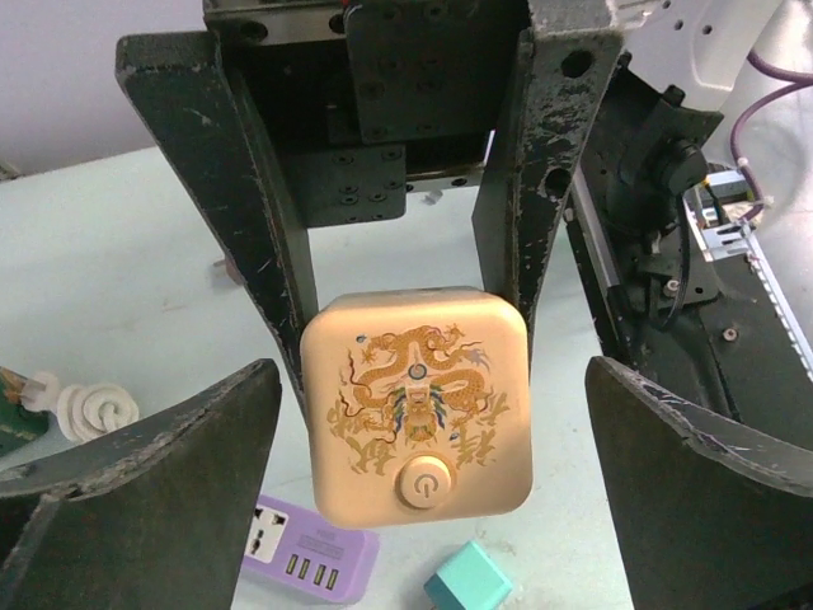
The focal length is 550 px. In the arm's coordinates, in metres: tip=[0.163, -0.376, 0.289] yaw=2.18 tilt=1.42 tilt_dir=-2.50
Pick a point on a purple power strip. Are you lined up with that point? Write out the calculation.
Purple power strip: at (315, 555)
Going straight down, the gripper lands at: (431, 371)
Error right in the picture ≈ -0.132 m
Error up in the picture ≈ -0.018 m
Picture right, in the arm's axes = (cos(yaw), sin(yaw)) = (cos(2.18), sin(2.18)) = (-0.572, 0.820)
Picture up, in the arm's axes = (-sin(yaw), cos(yaw)) = (-0.820, -0.572)
Move = error right × picture right + error up × picture up = -0.132 × (-0.572, 0.820) + (-0.018) × (-0.820, -0.572) = (0.090, -0.098) m
New position = tip + move = (0.163, -0.376) + (0.090, -0.098) = (0.253, -0.474) m
Distance to move = √(0.090² + (-0.098)²) = 0.133 m
Lined up (within 0.02 m)? 0.133 ≥ 0.02, so no
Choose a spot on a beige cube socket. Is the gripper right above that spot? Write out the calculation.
Beige cube socket: at (416, 375)
Going straight down, the gripper lands at: (431, 371)
Error right in the picture ≈ -0.001 m
Error up in the picture ≈ -0.007 m
Picture right, in the arm's axes = (cos(yaw), sin(yaw)) = (cos(2.18), sin(2.18)) = (-0.572, 0.820)
Picture up, in the arm's axes = (-sin(yaw), cos(yaw)) = (-0.820, -0.572)
Move = error right × picture right + error up × picture up = -0.001 × (-0.572, 0.820) + (-0.007) × (-0.820, -0.572) = (0.006, 0.003) m
New position = tip + move = (0.163, -0.376) + (0.006, 0.003) = (0.169, -0.373) m
Distance to move = √(0.006² + 0.003²) = 0.007 m
Lined up (within 0.02 m)? 0.007 < 0.02, so yes
